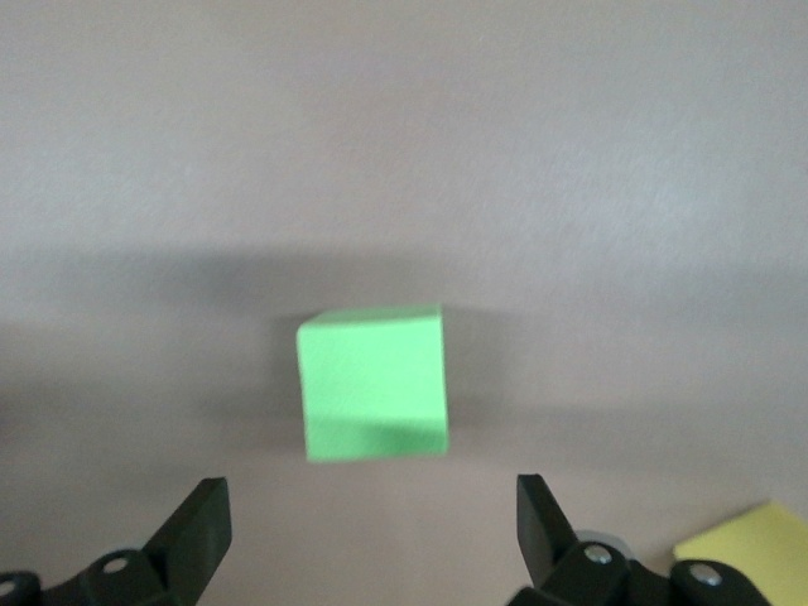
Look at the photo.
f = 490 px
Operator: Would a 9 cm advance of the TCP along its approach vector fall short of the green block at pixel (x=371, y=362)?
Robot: No
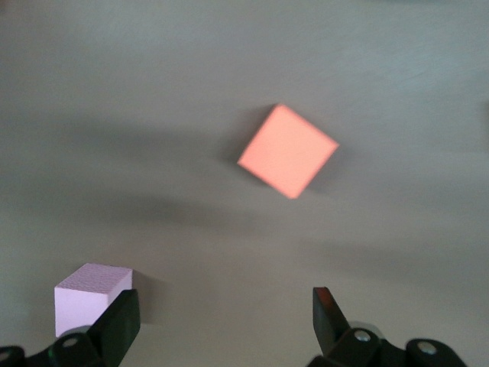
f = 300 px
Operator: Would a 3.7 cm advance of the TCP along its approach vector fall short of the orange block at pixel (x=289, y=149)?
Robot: Yes
